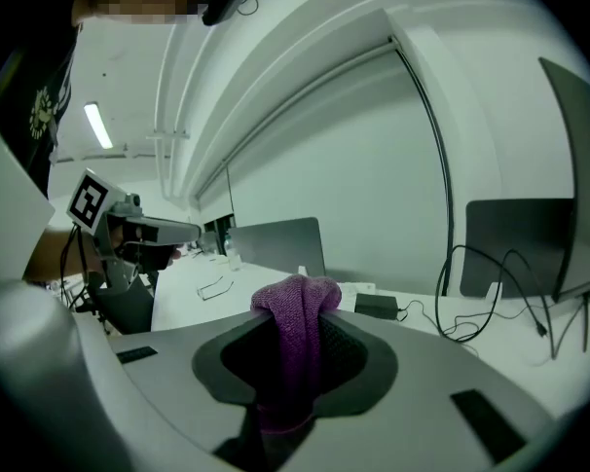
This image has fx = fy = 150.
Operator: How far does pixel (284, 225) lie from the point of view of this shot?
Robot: 61.5 cm.
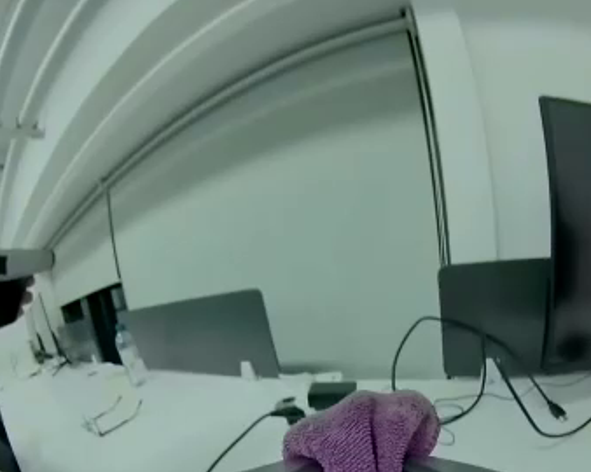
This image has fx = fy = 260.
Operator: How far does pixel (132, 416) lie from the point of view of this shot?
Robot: 57.6 cm.
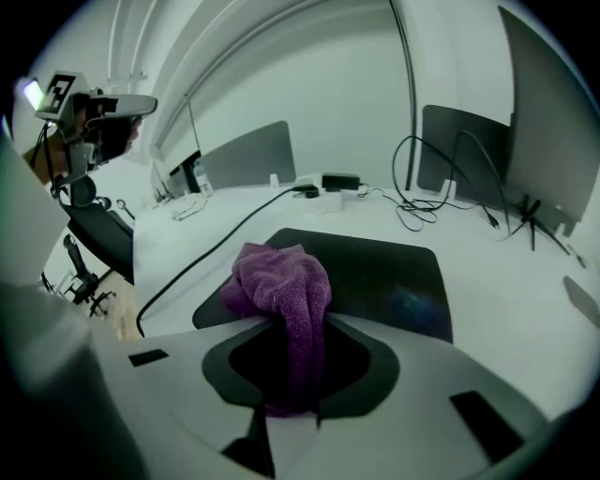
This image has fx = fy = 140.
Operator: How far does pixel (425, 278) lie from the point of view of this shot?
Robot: 13.3 cm.
